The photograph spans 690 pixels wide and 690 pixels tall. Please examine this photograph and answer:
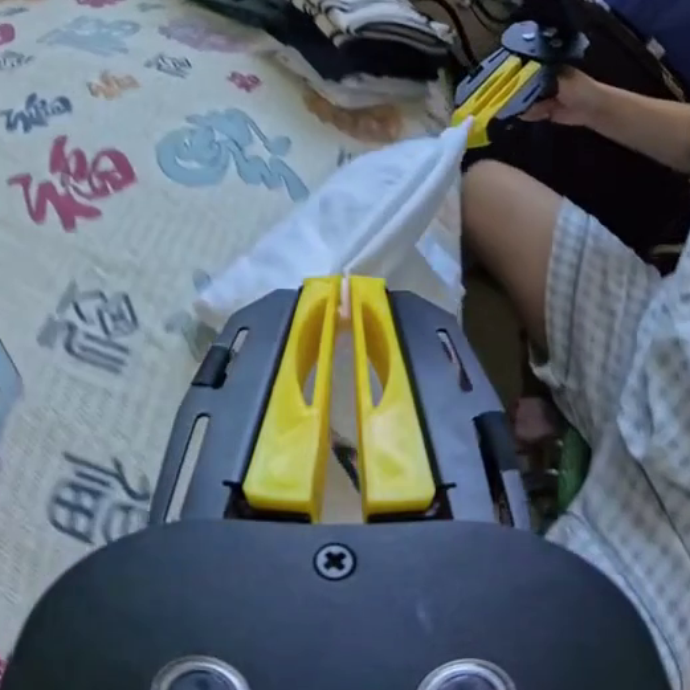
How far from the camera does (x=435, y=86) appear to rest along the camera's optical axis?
746mm

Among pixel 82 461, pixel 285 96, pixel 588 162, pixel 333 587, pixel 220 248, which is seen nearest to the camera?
pixel 333 587

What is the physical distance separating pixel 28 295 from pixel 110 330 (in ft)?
0.296

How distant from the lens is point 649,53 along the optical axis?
46.6cm

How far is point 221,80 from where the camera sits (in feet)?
1.529

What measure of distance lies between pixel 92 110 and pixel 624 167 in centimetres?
106.2

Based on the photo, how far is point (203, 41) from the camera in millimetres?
498

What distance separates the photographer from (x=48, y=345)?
259mm

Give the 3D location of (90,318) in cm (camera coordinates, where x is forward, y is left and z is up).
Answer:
(28.2, 22.2, 1.4)

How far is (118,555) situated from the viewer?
5.1 cm

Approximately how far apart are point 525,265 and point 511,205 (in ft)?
0.337

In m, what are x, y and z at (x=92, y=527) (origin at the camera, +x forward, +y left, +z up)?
(0.228, 0.185, -0.146)

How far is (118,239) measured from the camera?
316mm

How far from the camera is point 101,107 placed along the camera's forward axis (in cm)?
35.9

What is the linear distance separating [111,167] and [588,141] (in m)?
0.923

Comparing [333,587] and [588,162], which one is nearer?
[333,587]

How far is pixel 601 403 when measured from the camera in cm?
40.6

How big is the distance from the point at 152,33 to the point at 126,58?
0.118 metres

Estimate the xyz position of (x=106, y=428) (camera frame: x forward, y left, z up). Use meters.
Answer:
(0.260, 0.186, -0.073)

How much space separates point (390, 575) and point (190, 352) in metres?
0.295

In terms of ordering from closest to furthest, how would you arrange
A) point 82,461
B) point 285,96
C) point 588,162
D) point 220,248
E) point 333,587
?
point 333,587, point 82,461, point 220,248, point 285,96, point 588,162

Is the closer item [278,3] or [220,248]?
[220,248]

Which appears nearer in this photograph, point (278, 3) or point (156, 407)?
point (156, 407)
